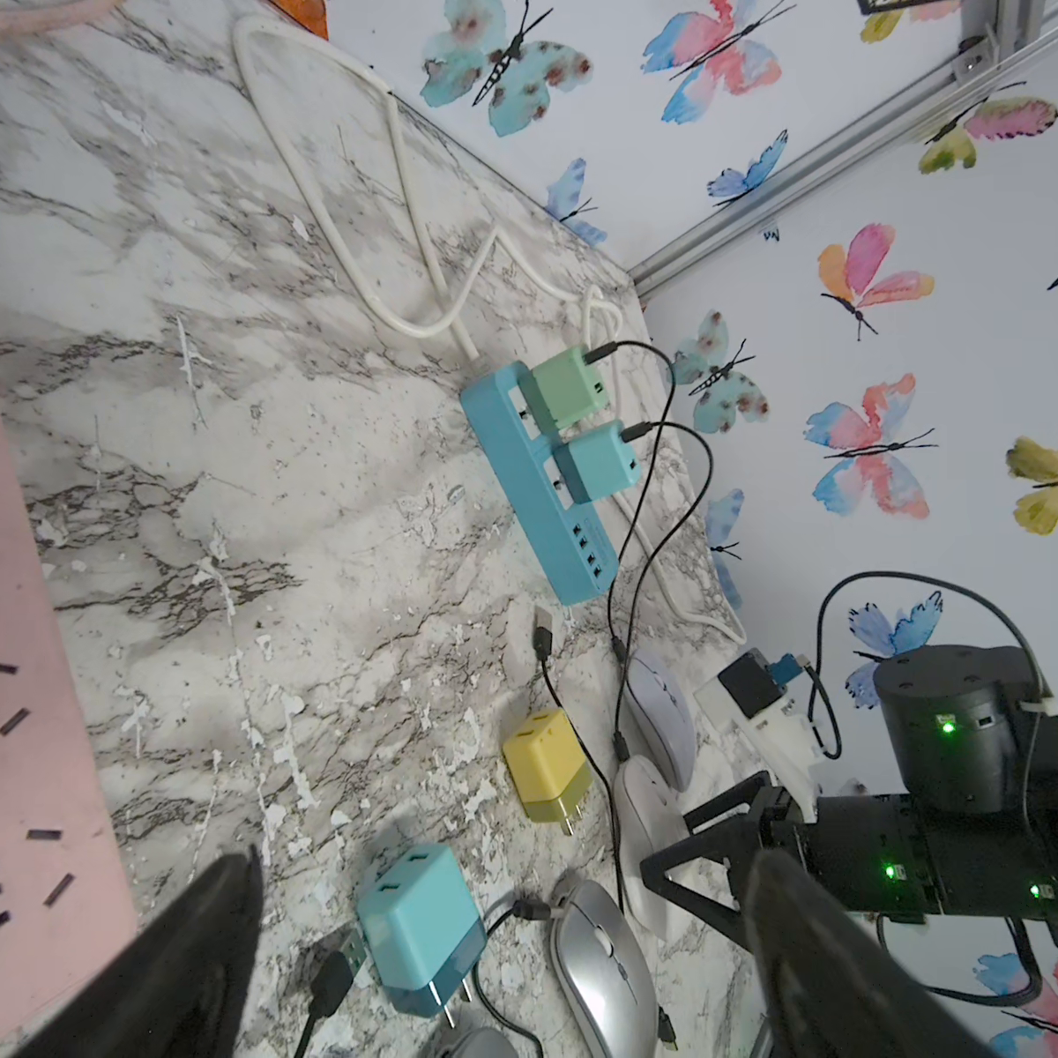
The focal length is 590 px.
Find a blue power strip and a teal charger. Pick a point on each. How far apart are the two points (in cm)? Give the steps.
Blue power strip: at (565, 531), depth ≈ 39.7 cm
Teal charger: at (418, 912), depth ≈ 23.0 cm
Gap across the image ≈ 16.0 cm
Depth gap = 39.7 - 23.0 = 16.7 cm
Total distance = √(gap across the image² + depth gap²) = √(16.0² + 16.7²) = 23.1 cm
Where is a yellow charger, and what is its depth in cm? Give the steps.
Position in the image: (541, 751)
Edge pixels: (515, 787), (586, 762)
Size in the image = √((586 - 515)² + (787 - 762)²) = 75 px
Actual size ≈ 4.4 cm
Distance from the camera = focal length × actual size / size in the image = 590 × 4.4 / 75 = 34.6 cm
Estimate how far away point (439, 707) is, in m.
0.303
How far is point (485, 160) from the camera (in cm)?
55.4
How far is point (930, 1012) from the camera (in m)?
0.063
